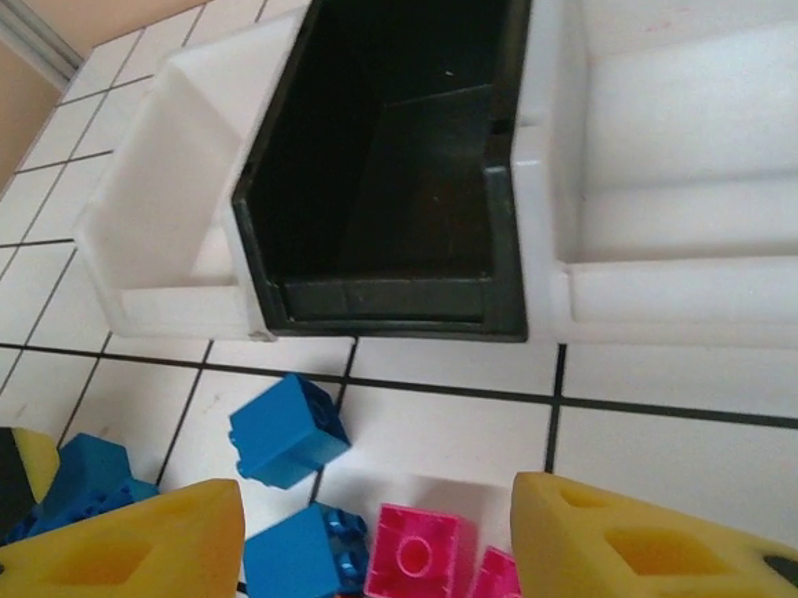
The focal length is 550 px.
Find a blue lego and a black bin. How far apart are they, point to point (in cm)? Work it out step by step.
Blue lego: pixel (287, 433), depth ≈ 22.9 cm
Black bin: pixel (372, 196), depth ≈ 30.5 cm
Offset in the image plane ≈ 12.1 cm
Depth offset = 30.5 - 22.9 = 7.6 cm
Total distance = sqrt(offset in the image plane^2 + depth offset^2) = sqrt(12.1^2 + 7.6^2) = 14.3 cm
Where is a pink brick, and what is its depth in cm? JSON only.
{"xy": [422, 560], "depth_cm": 19.0}
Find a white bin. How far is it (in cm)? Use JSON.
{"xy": [156, 233], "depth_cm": 32.3}
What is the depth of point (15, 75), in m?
0.673
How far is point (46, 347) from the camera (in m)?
0.407
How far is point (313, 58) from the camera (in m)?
0.273
